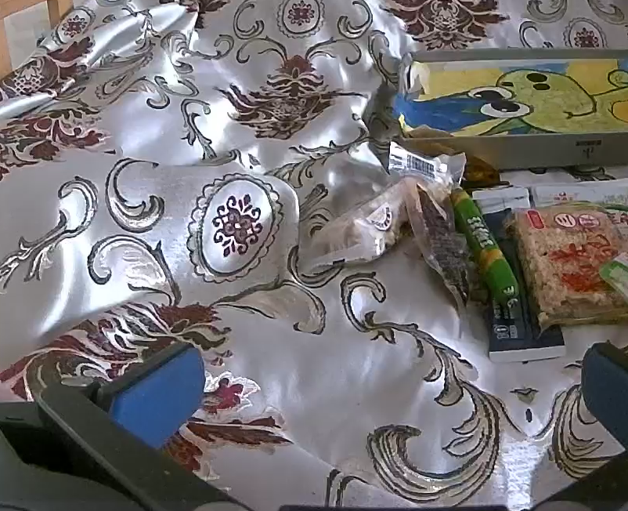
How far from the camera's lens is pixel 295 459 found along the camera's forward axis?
21.9 centimetres

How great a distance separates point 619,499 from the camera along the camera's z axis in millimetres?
59

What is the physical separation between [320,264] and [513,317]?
12.5cm

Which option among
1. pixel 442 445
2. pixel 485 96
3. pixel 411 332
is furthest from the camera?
pixel 485 96

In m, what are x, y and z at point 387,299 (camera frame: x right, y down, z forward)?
(0.045, 0.027, 0.360)

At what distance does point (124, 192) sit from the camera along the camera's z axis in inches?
14.67

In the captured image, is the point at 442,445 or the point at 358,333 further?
the point at 358,333

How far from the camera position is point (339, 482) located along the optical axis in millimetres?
212

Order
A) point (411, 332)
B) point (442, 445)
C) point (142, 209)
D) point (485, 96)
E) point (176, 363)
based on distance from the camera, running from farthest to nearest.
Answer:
point (485, 96) > point (142, 209) > point (411, 332) > point (442, 445) > point (176, 363)

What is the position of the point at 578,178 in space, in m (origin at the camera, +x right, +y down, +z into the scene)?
(0.238, -0.068, 0.488)

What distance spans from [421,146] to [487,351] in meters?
0.228

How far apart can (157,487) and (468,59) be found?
0.709 meters

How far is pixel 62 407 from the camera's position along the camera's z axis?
0.088m

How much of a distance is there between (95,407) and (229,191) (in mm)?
320

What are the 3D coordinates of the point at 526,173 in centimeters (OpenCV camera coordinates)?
(18.9, -7.2, 49.5)

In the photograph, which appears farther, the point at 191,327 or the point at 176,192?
the point at 176,192

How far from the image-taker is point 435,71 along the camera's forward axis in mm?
684

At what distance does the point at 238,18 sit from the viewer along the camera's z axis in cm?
74.8

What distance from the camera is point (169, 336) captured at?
313 millimetres

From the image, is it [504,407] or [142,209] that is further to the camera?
[142,209]

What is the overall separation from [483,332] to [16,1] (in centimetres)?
68.2

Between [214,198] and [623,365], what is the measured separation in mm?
321

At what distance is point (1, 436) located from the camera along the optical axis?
2.96 inches
